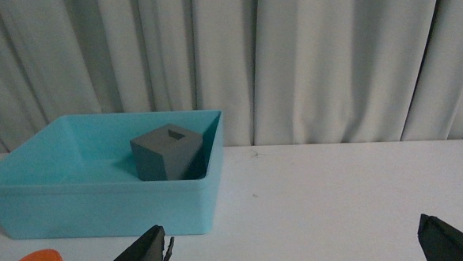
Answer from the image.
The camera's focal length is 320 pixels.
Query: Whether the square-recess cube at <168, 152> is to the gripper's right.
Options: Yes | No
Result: No
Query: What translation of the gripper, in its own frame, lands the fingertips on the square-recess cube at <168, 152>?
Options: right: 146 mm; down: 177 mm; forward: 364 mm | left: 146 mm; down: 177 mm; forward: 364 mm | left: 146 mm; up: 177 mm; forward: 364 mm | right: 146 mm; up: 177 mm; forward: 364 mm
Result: left: 146 mm; down: 177 mm; forward: 364 mm
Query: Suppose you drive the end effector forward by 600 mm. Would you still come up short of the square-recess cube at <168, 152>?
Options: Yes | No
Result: No
